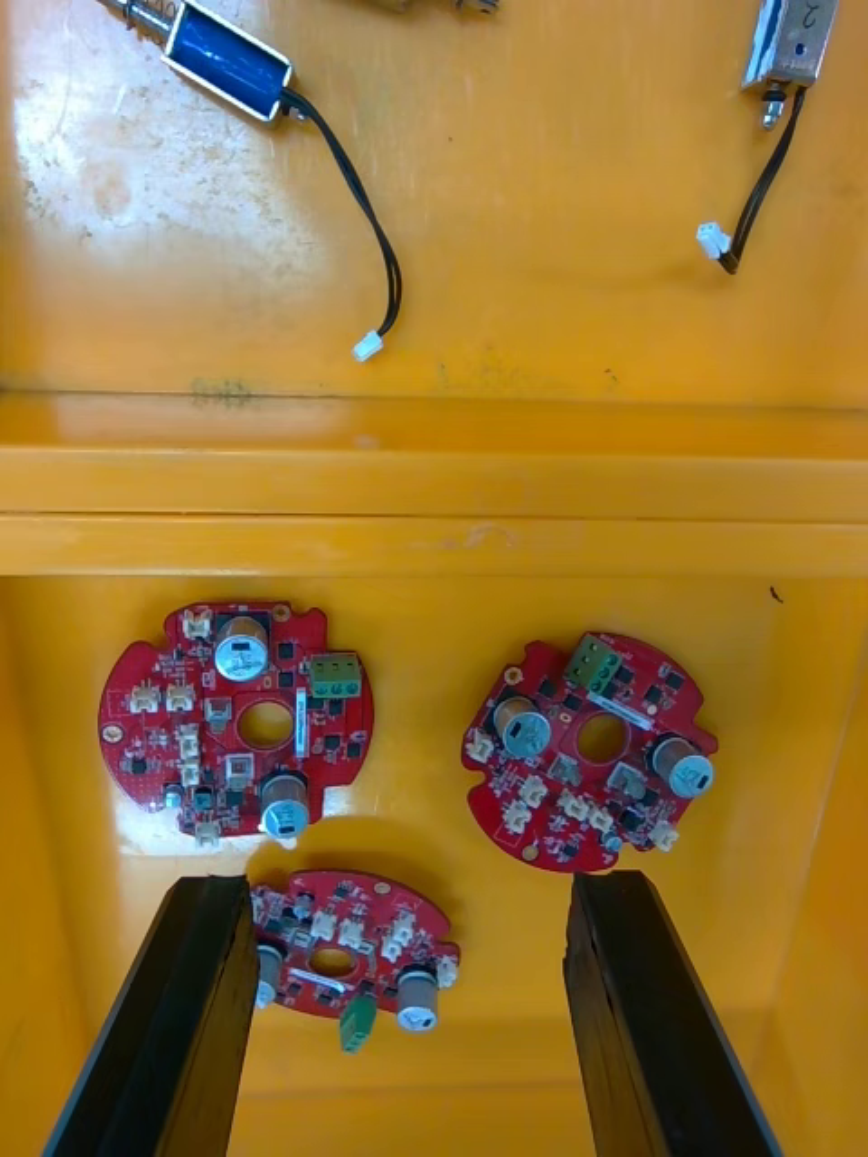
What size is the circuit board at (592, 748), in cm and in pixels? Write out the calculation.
True span ≈ 9.1 cm
Endpoints: (524, 860), (654, 650)
Apparent span = √((654 − 524)² + (860 − 650)²) = 247 px
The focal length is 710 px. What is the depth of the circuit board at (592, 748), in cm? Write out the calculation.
Distance from the camera = focal length × true span / apparent span = 710 × 9.1 / 247 = 26.2 cm
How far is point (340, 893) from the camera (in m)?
0.26
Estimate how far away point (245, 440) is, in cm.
16.9
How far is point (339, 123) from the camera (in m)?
0.19
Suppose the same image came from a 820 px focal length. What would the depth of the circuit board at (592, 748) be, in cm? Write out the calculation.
Distance from the camera = focal length × true span / apparent span = 820 × 9.1 / 247 = 30.2 cm
